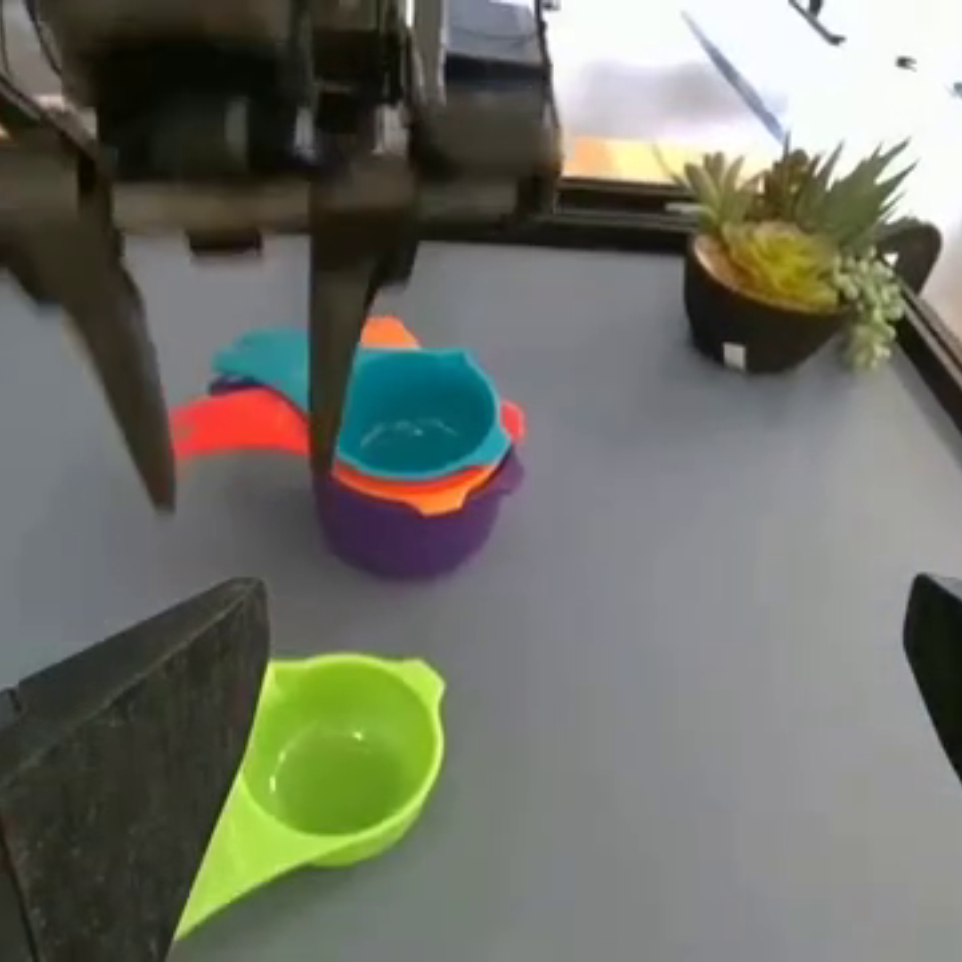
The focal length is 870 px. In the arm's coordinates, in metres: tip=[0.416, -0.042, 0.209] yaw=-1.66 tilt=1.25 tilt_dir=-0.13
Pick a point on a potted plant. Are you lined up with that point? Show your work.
Potted plant: pixel (800, 255)
Spot straight below the gripper: below the image
Error right in the image ~ 0.147 m
Error up in the image ~ 0.366 m
Image right, in the arm's axes = (cos(yaw), sin(yaw)) = (cos(-1.66), sin(-1.66)) = (-0.089, -0.996)
Image up, in the arm's axes = (-sin(yaw), cos(yaw)) = (0.996, -0.089)
Move = error right * image right + error up * image up = 0.147 * (-0.089, -0.996) + 0.366 * (0.996, -0.089) = (0.351, -0.179) m
Target = tip + move = (0.416, -0.042) + (0.351, -0.179) = (0.767, -0.221) m
Distance to move = sqrt(0.351**2 + (-0.179)**2) = 0.394 m
Lined up (within 0.02 m)? 0.394 >= 0.02, so no
